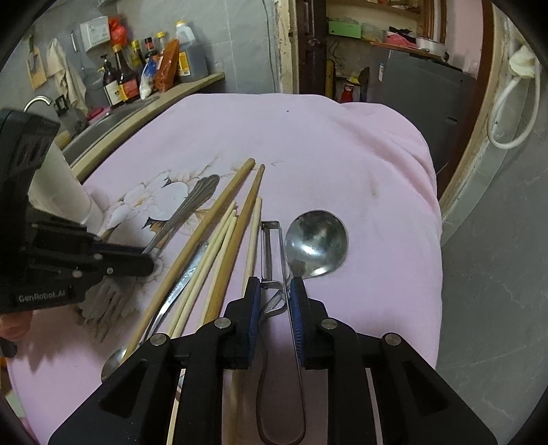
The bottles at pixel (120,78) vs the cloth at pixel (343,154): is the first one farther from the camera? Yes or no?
Yes
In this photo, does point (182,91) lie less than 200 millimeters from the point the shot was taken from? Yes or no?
No
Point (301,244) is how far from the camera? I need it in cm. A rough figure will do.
13 centimeters
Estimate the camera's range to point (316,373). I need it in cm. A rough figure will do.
10 centimeters
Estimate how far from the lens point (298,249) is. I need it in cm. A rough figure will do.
13 centimeters
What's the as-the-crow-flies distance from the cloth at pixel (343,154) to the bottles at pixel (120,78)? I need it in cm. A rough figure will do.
83 centimeters
